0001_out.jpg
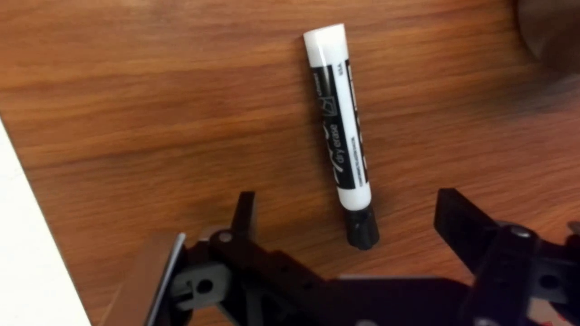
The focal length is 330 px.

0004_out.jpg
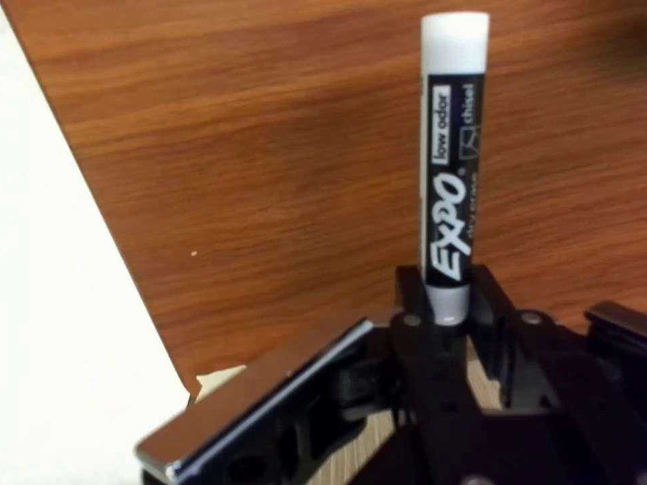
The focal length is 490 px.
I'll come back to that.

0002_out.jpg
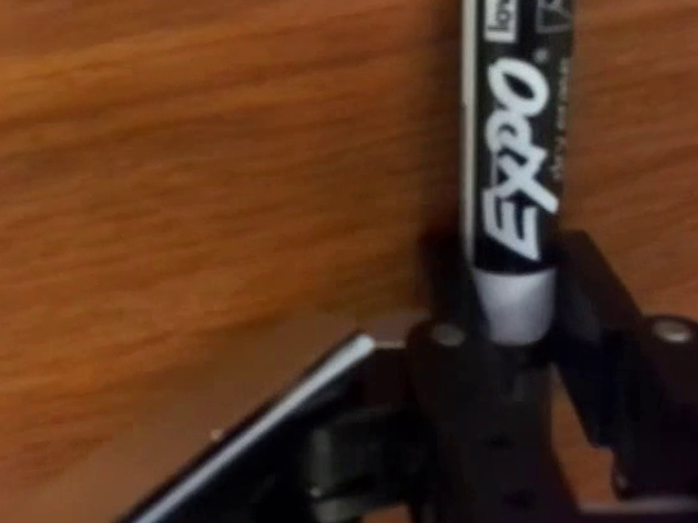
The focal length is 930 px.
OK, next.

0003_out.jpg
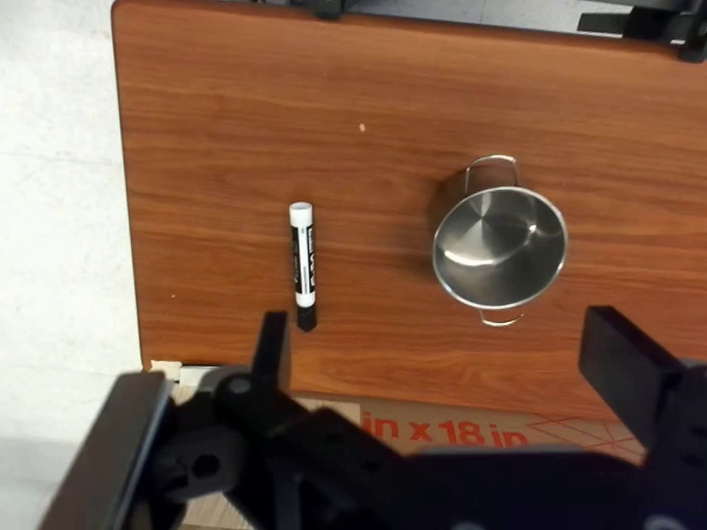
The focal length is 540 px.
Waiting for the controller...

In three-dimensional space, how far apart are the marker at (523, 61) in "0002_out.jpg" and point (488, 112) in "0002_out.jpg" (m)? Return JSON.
{"estimate_m": 0.010}
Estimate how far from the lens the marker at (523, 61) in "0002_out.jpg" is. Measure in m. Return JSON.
{"estimate_m": 0.135}
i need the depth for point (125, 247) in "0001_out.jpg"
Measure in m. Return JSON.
{"estimate_m": 0.167}
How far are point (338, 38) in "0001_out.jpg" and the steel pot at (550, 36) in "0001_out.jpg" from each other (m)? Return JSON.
{"estimate_m": 0.105}
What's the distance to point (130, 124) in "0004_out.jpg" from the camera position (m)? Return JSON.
{"estimate_m": 0.213}
